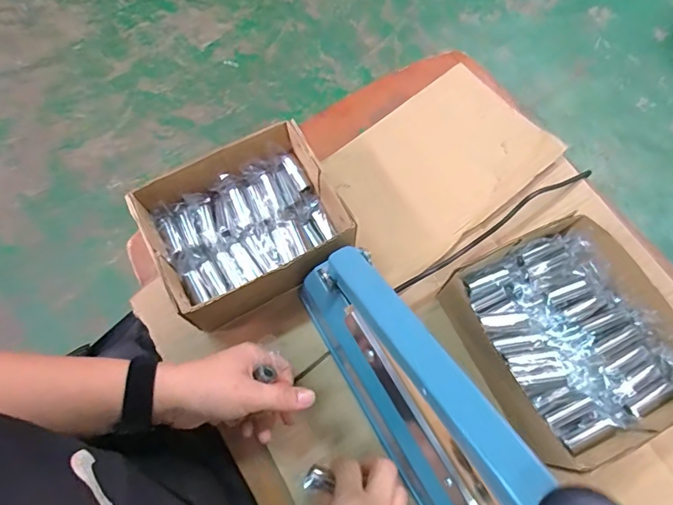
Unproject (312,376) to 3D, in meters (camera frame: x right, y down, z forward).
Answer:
(-0.025, 0.129, 0.467)

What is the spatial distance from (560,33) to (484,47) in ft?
0.79

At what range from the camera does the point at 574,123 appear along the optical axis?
1.24m

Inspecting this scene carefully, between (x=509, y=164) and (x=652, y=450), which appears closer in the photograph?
(x=652, y=450)

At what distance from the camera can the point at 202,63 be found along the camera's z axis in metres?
1.29

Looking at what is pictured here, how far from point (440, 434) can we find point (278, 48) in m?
1.21

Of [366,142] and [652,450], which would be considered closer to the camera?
[652,450]

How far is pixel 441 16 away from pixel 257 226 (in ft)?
3.85

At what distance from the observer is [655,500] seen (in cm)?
42.7

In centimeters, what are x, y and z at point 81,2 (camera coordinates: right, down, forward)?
(-78.4, -76.8, 137.5)

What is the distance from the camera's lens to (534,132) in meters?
0.56

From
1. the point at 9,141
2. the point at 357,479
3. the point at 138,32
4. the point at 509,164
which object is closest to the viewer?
the point at 357,479

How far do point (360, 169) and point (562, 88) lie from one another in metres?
1.01

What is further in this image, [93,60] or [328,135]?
[93,60]

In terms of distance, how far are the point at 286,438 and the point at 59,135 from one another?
1165 millimetres

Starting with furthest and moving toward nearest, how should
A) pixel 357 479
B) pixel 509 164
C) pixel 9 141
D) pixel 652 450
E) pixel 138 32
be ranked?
1. pixel 138 32
2. pixel 9 141
3. pixel 509 164
4. pixel 652 450
5. pixel 357 479

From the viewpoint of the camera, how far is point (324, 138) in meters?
0.56

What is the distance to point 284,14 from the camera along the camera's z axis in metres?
1.35

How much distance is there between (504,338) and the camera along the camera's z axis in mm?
430

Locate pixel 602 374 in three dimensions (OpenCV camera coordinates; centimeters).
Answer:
(24.7, 11.3, 41.6)

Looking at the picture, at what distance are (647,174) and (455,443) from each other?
3.711ft

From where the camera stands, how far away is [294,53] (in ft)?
4.25

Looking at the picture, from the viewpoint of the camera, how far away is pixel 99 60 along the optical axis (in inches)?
51.01
